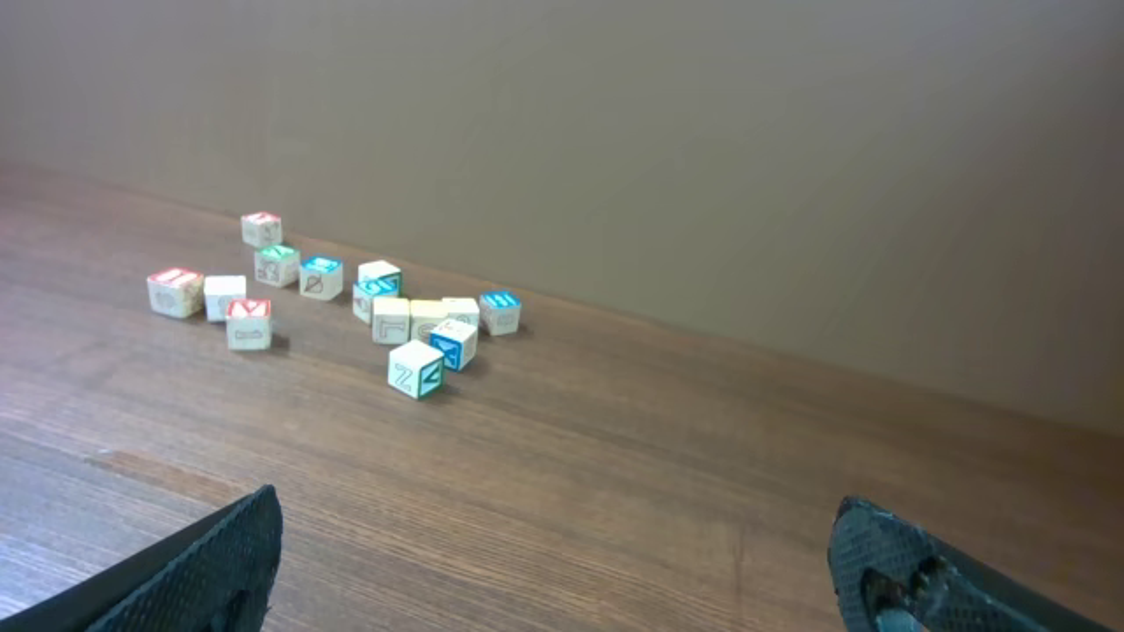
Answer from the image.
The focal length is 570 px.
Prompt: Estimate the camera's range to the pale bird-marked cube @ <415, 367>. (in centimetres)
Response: 42.0

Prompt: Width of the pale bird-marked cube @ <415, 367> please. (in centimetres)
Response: 4.1

